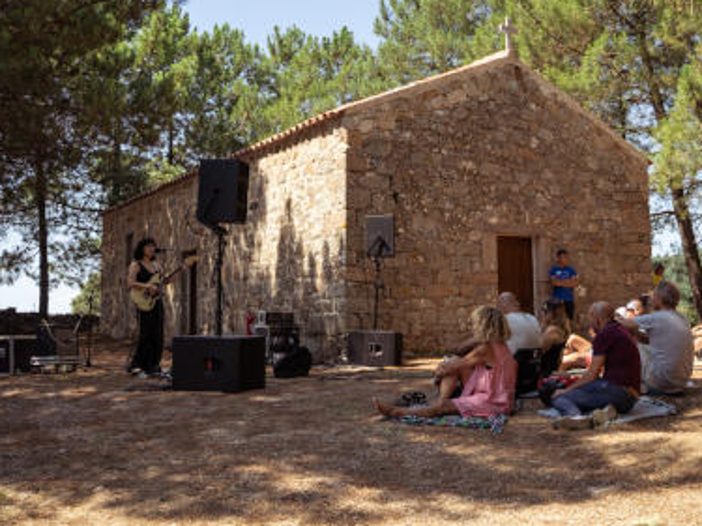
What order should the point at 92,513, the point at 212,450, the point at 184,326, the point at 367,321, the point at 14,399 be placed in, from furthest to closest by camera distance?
1. the point at 184,326
2. the point at 367,321
3. the point at 14,399
4. the point at 212,450
5. the point at 92,513

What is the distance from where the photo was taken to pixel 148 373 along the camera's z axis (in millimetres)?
8459

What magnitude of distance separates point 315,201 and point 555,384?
5525mm

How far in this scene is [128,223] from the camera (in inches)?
679

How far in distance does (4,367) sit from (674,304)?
781 cm

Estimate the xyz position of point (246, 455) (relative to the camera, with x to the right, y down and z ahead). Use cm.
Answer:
(-63, 118, 451)

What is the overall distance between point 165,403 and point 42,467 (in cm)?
191

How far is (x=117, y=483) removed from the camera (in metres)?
4.09

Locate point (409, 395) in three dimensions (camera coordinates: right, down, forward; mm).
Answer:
(460, 1041, 5649)

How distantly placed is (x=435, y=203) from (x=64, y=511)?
298 inches

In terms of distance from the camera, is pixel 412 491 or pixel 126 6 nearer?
pixel 412 491

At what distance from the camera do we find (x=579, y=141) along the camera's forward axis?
12.1 meters

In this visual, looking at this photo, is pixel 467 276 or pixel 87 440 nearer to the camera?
pixel 87 440

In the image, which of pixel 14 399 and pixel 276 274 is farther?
pixel 276 274

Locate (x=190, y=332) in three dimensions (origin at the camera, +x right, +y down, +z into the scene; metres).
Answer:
(-3.01, 1.30, 14.00)

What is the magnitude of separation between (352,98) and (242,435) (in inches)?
763

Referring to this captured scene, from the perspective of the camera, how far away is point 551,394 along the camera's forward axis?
5536 mm

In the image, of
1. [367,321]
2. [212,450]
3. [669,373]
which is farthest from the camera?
[367,321]

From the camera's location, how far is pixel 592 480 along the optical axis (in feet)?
12.4

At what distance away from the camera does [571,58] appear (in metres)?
16.6

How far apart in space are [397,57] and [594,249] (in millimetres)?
12951

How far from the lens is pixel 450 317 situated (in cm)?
1044

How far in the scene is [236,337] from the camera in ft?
23.1
